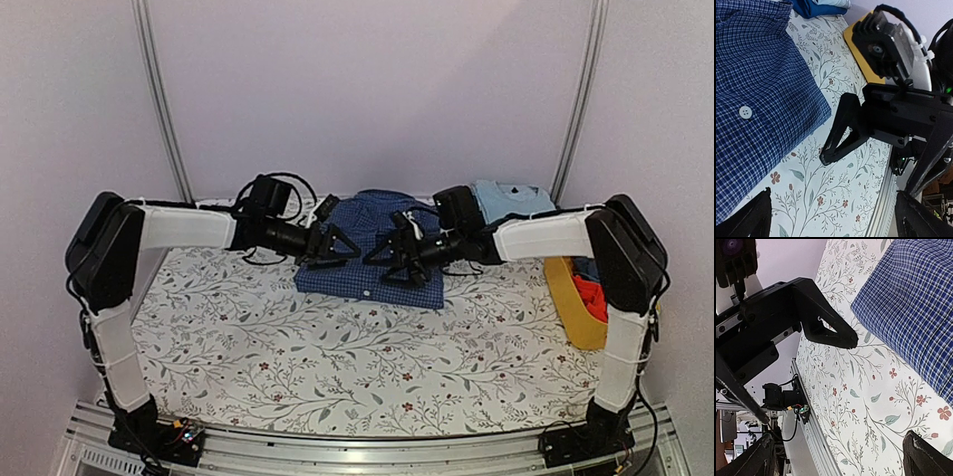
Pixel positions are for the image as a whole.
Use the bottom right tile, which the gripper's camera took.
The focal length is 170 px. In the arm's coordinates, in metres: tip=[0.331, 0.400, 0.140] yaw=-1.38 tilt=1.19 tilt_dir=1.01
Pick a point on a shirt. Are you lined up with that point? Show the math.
Shirt: pixel (934, 303)
Spot straight below the gripper: (941, 415)
Error right in the image ≈ 0.040 m, after correcting for the viewing angle (in raw pixels, the point is left of the landing spot)
Error up in the image ≈ 0.095 m
Image right, in the arm's axes = (cos(yaw), sin(yaw)) = (cos(-1.38), sin(-1.38)) = (0.190, -0.982)
Image up, in the arm's axes = (-sin(yaw), cos(yaw)) = (0.982, 0.190)
Move = error right × image right + error up × image up = 0.040 × (0.190, -0.982) + 0.095 × (0.982, 0.190) = (0.101, -0.021) m
Goal = tip + move = (0.331, 0.400) + (0.101, -0.021) = (0.432, 0.379) m
Distance to move = √(0.101² + (-0.021)²) = 0.103 m
Lined up (within 0.02 m)? 0.103 ≥ 0.02, so no
